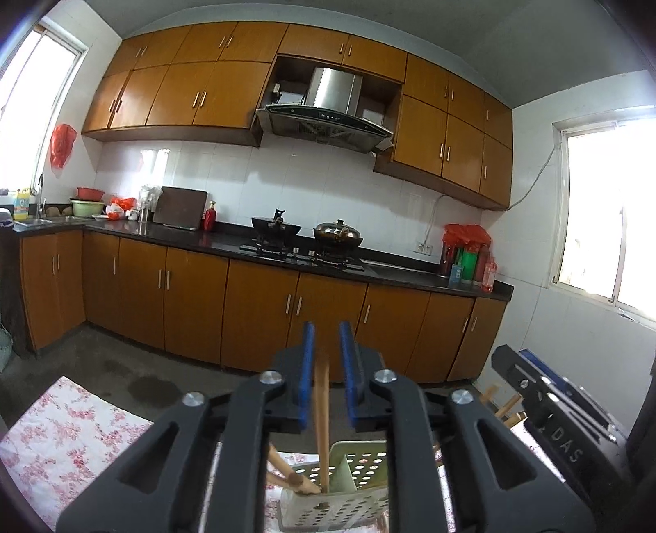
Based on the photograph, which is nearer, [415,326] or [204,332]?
[204,332]

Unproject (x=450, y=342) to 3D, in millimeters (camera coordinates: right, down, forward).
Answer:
(822, 499, 1472)

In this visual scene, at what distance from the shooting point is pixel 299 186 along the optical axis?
5.652 feet

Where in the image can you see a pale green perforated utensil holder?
(348, 491)

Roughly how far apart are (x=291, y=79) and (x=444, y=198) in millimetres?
1551

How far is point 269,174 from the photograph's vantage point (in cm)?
168.0

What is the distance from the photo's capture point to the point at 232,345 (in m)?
1.289

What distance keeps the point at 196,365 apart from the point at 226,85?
1.756 metres

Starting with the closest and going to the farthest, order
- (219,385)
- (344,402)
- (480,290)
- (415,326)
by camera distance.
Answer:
(219,385) < (344,402) < (415,326) < (480,290)

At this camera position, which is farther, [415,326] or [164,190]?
[164,190]

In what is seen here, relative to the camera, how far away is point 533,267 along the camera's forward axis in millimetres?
1307

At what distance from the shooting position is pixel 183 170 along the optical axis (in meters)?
1.587

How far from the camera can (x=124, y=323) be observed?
1.177 metres

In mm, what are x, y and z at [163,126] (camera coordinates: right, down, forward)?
(-1062, -918, 1198)

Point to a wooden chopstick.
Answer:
[322, 418]

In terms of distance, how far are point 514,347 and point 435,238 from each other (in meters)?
1.073

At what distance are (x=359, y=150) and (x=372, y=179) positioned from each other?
0.782ft

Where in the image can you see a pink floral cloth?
(69, 433)

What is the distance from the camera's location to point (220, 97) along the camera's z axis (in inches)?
47.29

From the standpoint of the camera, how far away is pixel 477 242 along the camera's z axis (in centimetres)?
171.3
